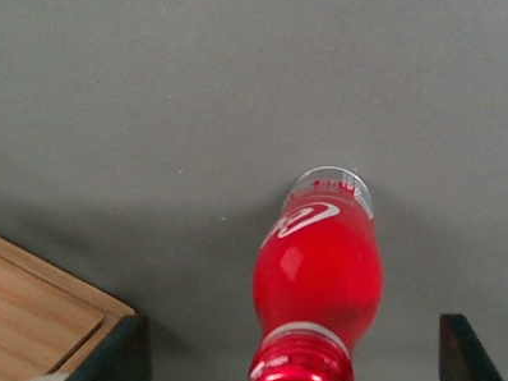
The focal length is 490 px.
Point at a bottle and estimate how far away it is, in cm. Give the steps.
Location: (318, 269)
Edges: (256, 309), (373, 316)
Size in pixels = √((373 - 256)² + (316 - 309)²) = 117 px
Physical size ≈ 4.2 cm
Depth = focal length · physical size / size in pixels = 490 · 4.2 / 117 = 17.6 cm
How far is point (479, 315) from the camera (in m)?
0.310
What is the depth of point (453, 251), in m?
0.304
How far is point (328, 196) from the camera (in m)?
0.232
